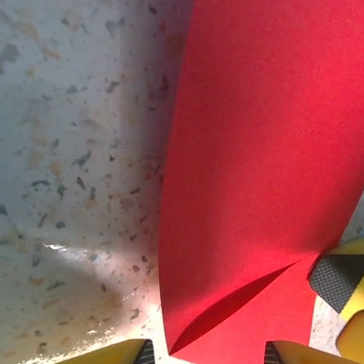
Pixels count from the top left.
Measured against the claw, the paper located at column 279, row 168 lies right.
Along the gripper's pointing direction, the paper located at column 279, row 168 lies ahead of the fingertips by 2.9 cm.
